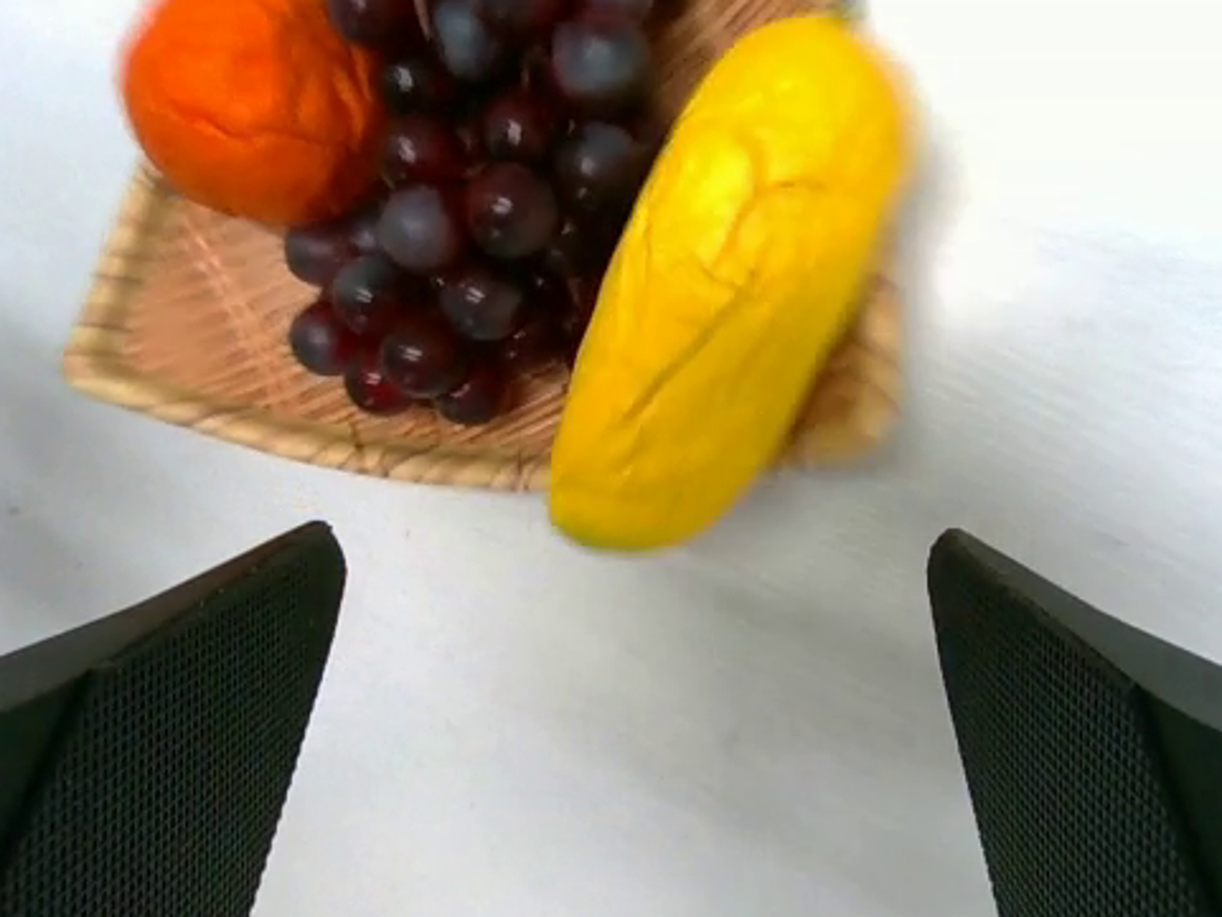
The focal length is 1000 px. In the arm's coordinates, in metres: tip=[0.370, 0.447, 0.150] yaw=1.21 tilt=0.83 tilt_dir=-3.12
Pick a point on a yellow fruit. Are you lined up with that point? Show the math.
Yellow fruit: pixel (750, 252)
Spot straight below the gripper: (766, 477)
Error right in the image ≈ 0.005 m
Error up in the image ≈ 0.046 m
Image right, in the arm's axes = (cos(yaw), sin(yaw)) = (cos(1.21), sin(1.21)) = (0.353, 0.936)
Image up, in the arm's axes = (-sin(yaw), cos(yaw)) = (-0.936, 0.353)
Move = error right × image right + error up × image up = 0.005 × (0.353, 0.936) + 0.046 × (-0.936, 0.353) = (-0.041, 0.021) m
New position = tip + move = (0.370, 0.447) + (-0.041, 0.021) = (0.329, 0.468) m
Length of the move = √((-0.041)² + 0.021²) = 0.046 m
Lined up (within 0.02 m)? 0.046 ≥ 0.02, so no
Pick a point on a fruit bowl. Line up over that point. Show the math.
Fruit bowl: pixel (191, 308)
Spot straight below the gripper: (766, 477)
Error right in the image ≈ -0.179 m
Error up in the image ≈ 0.034 m
Image right, in the arm's axes = (cos(yaw), sin(yaw)) = (cos(1.21), sin(1.21)) = (0.353, 0.936)
Image up, in the arm's axes = (-sin(yaw), cos(yaw)) = (-0.936, 0.353)
Move = error right × image right + error up × image up = -0.179 × (0.353, 0.936) + 0.034 × (-0.936, 0.353) = (-0.095, -0.156) m
New position = tip + move = (0.370, 0.447) + (-0.095, -0.156) = (0.275, 0.291) m
Length of the move = √((-0.095)² + (-0.156)²) = 0.183 m
Lined up to begin with (within 0.02 m)? 0.183 ≥ 0.02, so no
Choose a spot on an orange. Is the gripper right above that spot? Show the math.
Orange: pixel (252, 107)
Spot straight below the gripper: (766, 477)
Error right in the image ≈ -0.121 m
Error up in the image ≈ 0.082 m
Image right, in the arm's axes = (cos(yaw), sin(yaw)) = (cos(1.21), sin(1.21)) = (0.353, 0.936)
Image up, in the arm's axes = (-sin(yaw), cos(yaw)) = (-0.936, 0.353)
Move = error right × image right + error up × image up = -0.121 × (0.353, 0.936) + 0.082 × (-0.936, 0.353) = (-0.119, -0.084) m
New position = tip + move = (0.370, 0.447) + (-0.119, -0.084) = (0.251, 0.363) m
Length of the move = √((-0.119)² + (-0.084)²) = 0.146 m
Lined up (within 0.02 m)? 0.146 ≥ 0.02, so no
